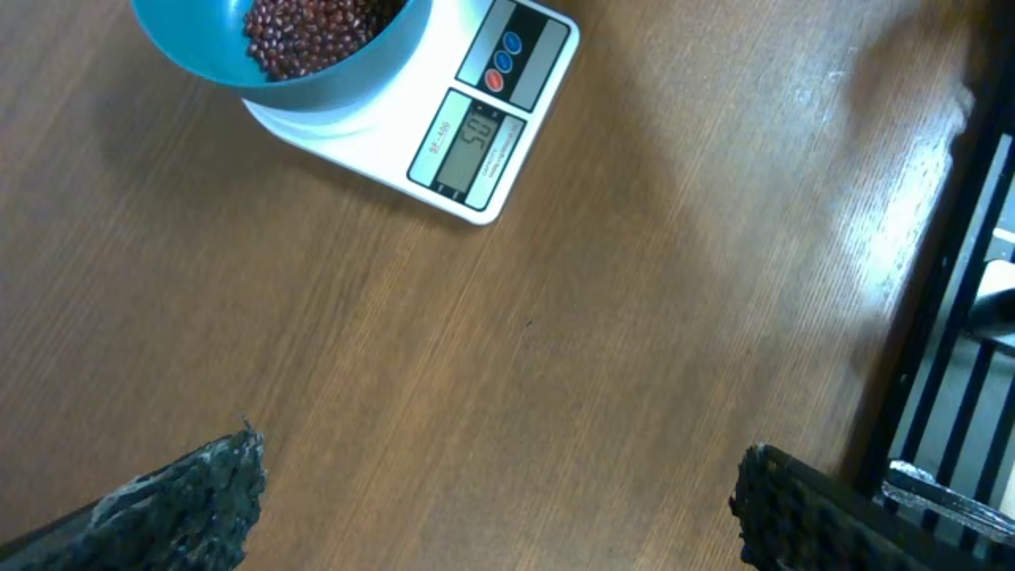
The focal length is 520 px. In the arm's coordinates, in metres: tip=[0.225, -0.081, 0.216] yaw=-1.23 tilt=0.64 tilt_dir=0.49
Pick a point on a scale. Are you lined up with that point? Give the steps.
Scale: pixel (438, 137)
Where the gripper would land if lowered straight down: (546, 404)
Offset right in the image ≈ -0.068 m
Offset up in the image ≈ 0.168 m
Image right, in the arm's axes = (cos(yaw), sin(yaw)) = (cos(-1.23), sin(-1.23)) = (0.334, -0.942)
Image up, in the arm's axes = (-sin(yaw), cos(yaw)) = (0.942, 0.334)
Move = offset right * image right + offset up * image up = -0.068 * (0.334, -0.942) + 0.168 * (0.942, 0.334) = (0.136, 0.120) m
New position = tip + move = (0.225, -0.081) + (0.136, 0.120) = (0.361, 0.039) m
Distance to move = sqrt(0.136^2 + 0.120^2) = 0.181 m
Lined up (within 0.02 m)? 0.181 >= 0.02, so no
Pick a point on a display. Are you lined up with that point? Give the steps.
Display: pixel (478, 132)
Where the gripper would land if lowered straight down: (546, 404)
Offset right in the image ≈ -0.042 m
Offset up in the image ≈ 0.172 m
Image right, in the arm's axes = (cos(yaw), sin(yaw)) = (cos(-1.23), sin(-1.23)) = (0.334, -0.942)
Image up, in the arm's axes = (-sin(yaw), cos(yaw)) = (0.942, 0.334)
Move = offset right * image right + offset up * image up = -0.042 * (0.334, -0.942) + 0.172 * (0.942, 0.334) = (0.148, 0.097) m
New position = tip + move = (0.225, -0.081) + (0.148, 0.097) = (0.373, 0.016) m
Distance to move = sqrt(0.148^2 + 0.097^2) = 0.177 m
Lined up (within 0.02 m)? 0.177 >= 0.02, so no
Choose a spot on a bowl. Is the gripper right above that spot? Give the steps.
Bowl: pixel (192, 29)
Where the gripper would land if lowered straight down: (546, 404)
Offset right in the image ≈ -0.201 m
Offset up in the image ≈ 0.214 m
Image right, in the arm's axes = (cos(yaw), sin(yaw)) = (cos(-1.23), sin(-1.23)) = (0.334, -0.942)
Image up, in the arm's axes = (-sin(yaw), cos(yaw)) = (0.942, 0.334)
Move = offset right * image right + offset up * image up = -0.201 * (0.334, -0.942) + 0.214 * (0.942, 0.334) = (0.134, 0.261) m
New position = tip + move = (0.225, -0.081) + (0.134, 0.261) = (0.359, 0.180) m
Distance to move = sqrt(0.134^2 + 0.261^2) = 0.293 m
Lined up (within 0.02 m)? 0.293 >= 0.02, so no
